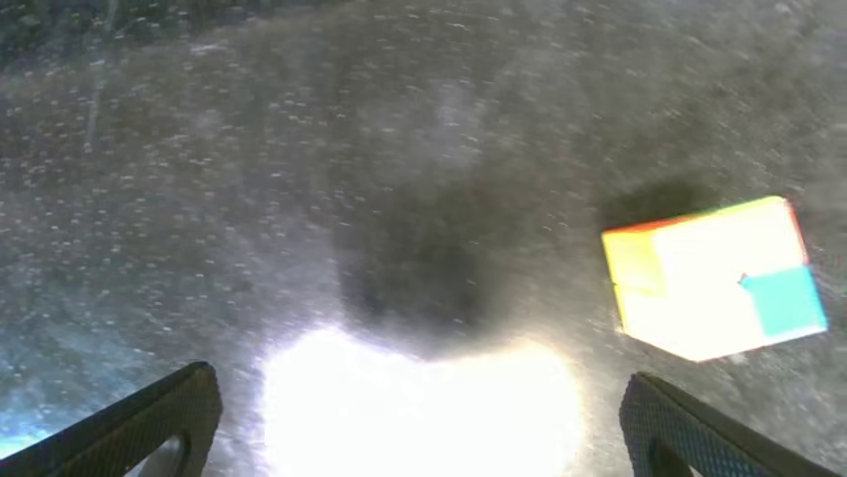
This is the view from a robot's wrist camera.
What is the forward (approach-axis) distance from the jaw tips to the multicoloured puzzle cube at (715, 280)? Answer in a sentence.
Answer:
In the pointing direction, the distance still to close between the jaws and the multicoloured puzzle cube at (715, 280) is 6.2 centimeters.
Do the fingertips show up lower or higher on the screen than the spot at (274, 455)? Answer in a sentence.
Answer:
The fingertips are higher in the shot.
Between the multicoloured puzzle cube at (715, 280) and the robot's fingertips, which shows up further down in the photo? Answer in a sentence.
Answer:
The robot's fingertips are further down in the photo.
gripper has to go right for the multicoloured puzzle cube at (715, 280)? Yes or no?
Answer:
Yes.
